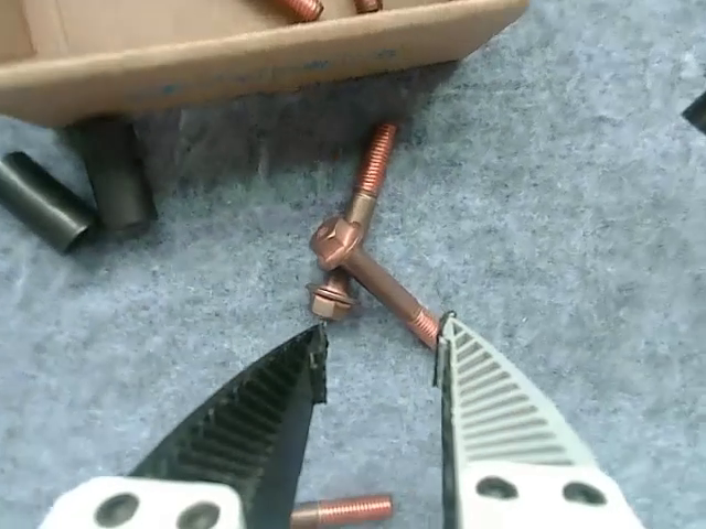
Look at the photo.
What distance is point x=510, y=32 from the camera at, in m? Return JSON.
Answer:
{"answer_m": 0.192}
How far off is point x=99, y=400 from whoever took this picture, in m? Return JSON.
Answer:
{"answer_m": 0.180}
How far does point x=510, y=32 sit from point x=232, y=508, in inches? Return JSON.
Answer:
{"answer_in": 7.4}
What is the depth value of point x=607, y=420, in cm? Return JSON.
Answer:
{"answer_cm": 20.8}
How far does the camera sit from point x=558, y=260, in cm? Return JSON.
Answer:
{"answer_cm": 19.9}
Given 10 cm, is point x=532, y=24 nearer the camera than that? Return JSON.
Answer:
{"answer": false}
